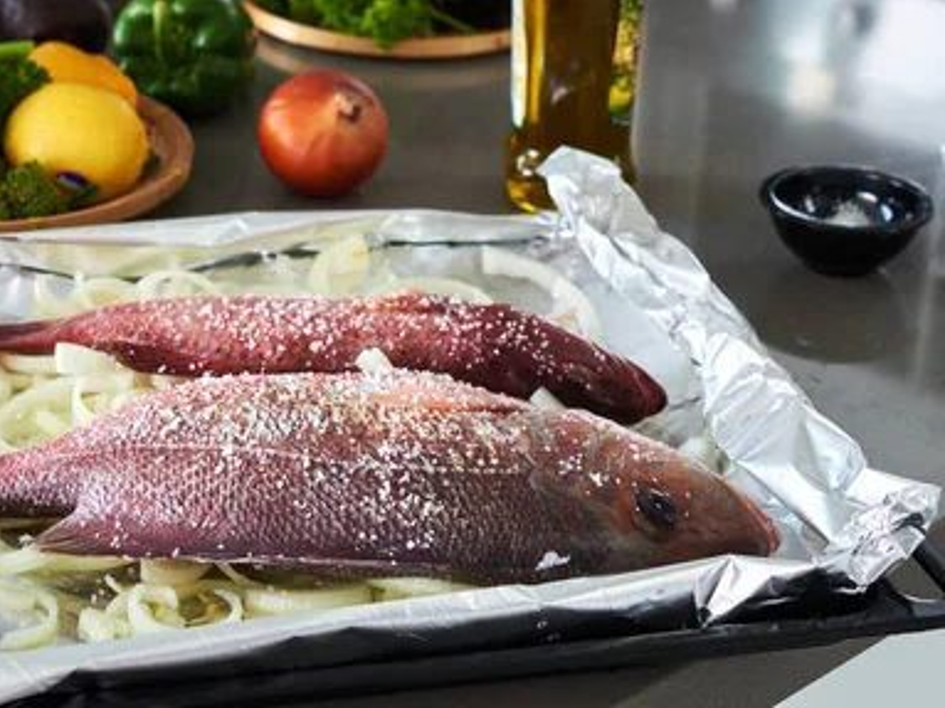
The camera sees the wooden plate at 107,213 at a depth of 1.48 m.
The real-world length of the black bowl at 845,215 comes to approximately 0.09 m.
